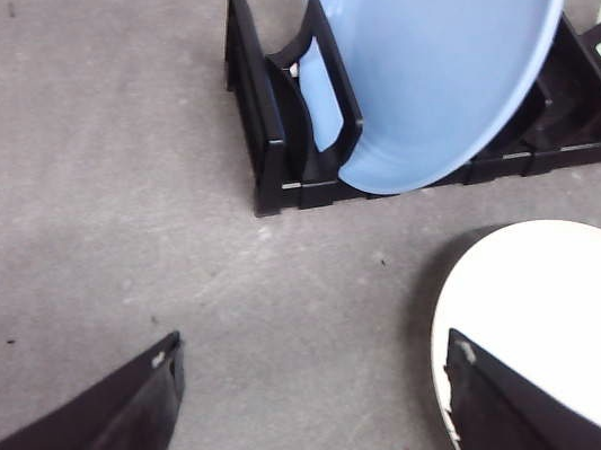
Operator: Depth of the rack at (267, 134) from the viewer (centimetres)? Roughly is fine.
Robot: 27 cm.
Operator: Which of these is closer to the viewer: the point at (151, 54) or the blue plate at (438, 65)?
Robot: The blue plate at (438, 65).
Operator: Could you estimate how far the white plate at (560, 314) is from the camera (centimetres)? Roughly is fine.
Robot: 34 cm.
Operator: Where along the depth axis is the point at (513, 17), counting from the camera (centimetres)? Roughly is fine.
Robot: 24 cm.
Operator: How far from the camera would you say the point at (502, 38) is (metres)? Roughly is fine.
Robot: 0.25 m.
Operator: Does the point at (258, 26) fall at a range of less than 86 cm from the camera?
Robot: Yes.
